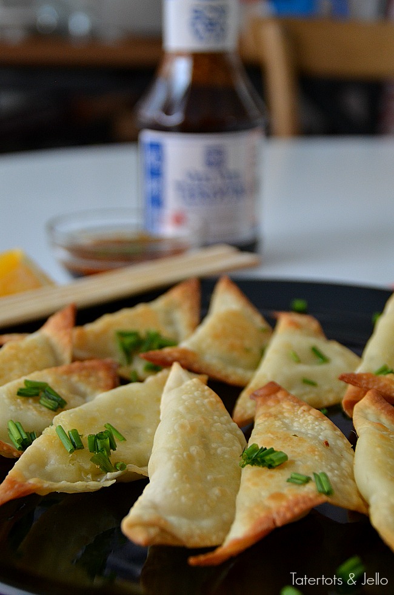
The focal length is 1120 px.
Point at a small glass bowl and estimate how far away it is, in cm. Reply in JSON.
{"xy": [112, 241], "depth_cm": 74.6}
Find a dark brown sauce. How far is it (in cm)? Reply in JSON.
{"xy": [119, 253], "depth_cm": 67.7}
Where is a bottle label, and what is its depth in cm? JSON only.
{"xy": [201, 182], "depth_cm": 70.8}
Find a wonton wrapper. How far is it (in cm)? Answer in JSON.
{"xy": [188, 470], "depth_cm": 44.2}
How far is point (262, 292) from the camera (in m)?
0.631
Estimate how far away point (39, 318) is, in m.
0.587
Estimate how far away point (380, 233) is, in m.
0.816
